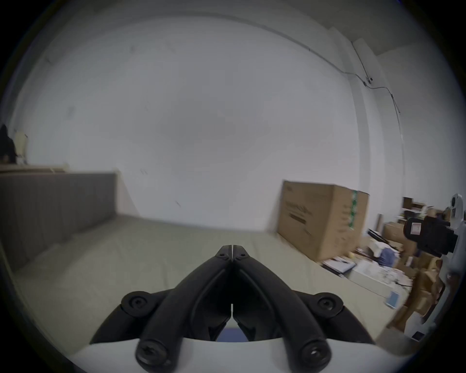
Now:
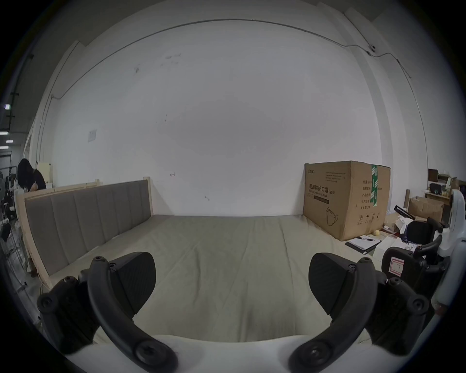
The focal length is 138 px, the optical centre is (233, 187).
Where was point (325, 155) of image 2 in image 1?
[304, 175]
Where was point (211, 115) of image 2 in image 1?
[196, 116]
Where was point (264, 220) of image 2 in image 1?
[236, 234]
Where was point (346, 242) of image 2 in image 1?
[321, 264]
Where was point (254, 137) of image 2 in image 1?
[237, 147]
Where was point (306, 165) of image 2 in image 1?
[284, 181]
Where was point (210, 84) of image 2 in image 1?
[202, 84]
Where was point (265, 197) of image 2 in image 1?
[239, 210]
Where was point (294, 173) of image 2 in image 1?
[272, 189]
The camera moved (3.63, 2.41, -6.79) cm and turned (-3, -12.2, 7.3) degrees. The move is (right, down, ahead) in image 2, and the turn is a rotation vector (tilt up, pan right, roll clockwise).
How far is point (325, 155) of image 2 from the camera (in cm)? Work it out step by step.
In image 1: (304, 175)
Lens distortion: too large to triangulate
Depth ≈ 120.2 cm
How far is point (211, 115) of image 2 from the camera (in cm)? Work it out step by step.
In image 1: (196, 116)
Lens distortion: too large to triangulate
Depth ≈ 116.3 cm
